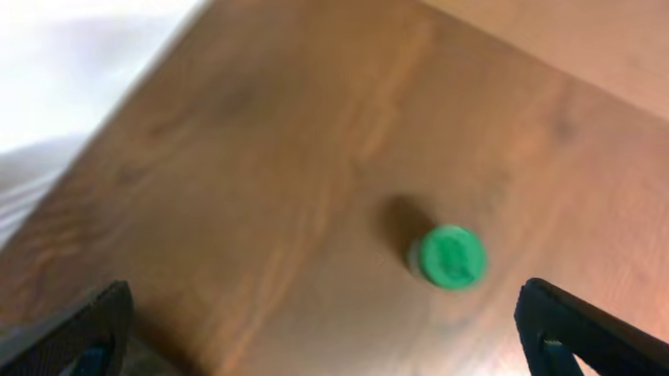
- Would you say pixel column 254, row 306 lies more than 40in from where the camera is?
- no
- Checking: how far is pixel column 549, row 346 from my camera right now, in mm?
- 85mm
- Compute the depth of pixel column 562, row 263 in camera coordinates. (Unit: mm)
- 426mm
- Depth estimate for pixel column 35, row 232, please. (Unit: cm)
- 45.8cm
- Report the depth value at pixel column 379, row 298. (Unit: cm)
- 42.3cm
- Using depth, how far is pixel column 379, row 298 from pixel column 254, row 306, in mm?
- 158mm
